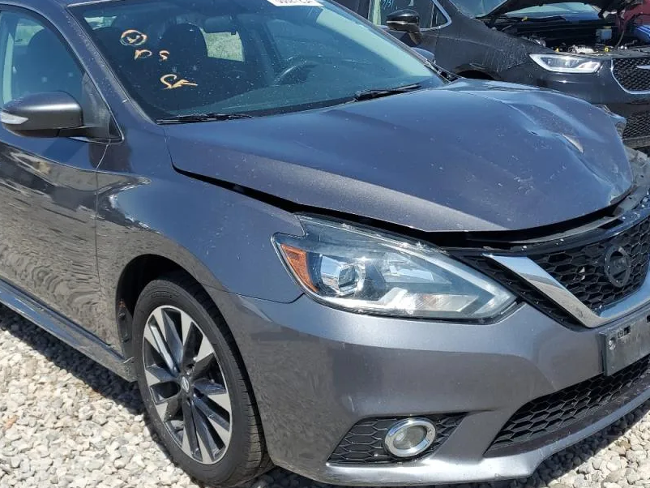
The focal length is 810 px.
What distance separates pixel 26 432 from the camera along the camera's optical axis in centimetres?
343

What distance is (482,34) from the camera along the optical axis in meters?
6.56

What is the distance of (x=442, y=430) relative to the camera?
2356 mm

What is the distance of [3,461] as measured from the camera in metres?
3.23

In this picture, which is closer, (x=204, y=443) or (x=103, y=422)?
(x=204, y=443)

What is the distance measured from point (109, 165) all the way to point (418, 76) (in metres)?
1.50

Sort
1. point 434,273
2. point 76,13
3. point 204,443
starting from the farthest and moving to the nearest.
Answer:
point 76,13 → point 204,443 → point 434,273

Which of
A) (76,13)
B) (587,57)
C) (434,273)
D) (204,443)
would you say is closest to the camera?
(434,273)

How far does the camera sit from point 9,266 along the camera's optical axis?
150 inches

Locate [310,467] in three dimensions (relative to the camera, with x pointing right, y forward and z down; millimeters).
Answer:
(-41, 2438, 668)

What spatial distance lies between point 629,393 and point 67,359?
2.68m

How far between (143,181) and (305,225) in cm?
72

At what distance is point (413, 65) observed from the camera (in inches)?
150

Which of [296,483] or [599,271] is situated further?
[296,483]

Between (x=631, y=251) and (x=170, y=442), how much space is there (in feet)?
5.75

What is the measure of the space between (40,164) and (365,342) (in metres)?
1.74

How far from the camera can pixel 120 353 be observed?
3128 millimetres

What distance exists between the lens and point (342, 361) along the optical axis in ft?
7.33

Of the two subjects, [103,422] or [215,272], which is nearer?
[215,272]

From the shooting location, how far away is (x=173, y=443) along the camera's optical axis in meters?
2.97

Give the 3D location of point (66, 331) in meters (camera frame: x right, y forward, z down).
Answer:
(-1.08, 3.44, 0.36)

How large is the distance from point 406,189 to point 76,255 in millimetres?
1450

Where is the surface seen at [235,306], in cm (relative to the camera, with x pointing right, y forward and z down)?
(-27, 242, 19)
